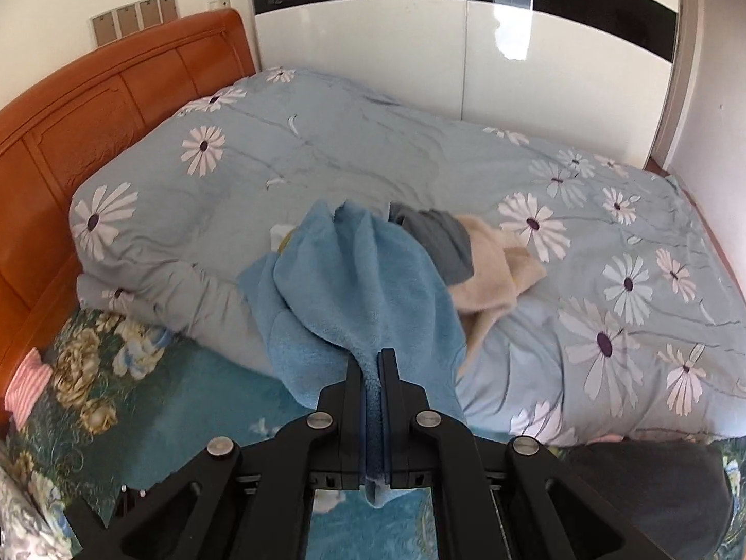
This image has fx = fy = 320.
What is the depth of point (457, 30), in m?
0.994
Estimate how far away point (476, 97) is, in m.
1.201
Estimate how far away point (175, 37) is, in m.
0.724
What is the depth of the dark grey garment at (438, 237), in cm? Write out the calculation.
True size ≈ 13.4 cm
Edges: (412, 208), (472, 275)
Size in pixels = √((472 − 412)² + (275 − 208)²) = 90 px
Depth = focal length × true size ÷ size in pixels = 320 × 13.4 ÷ 90 = 47.6 cm
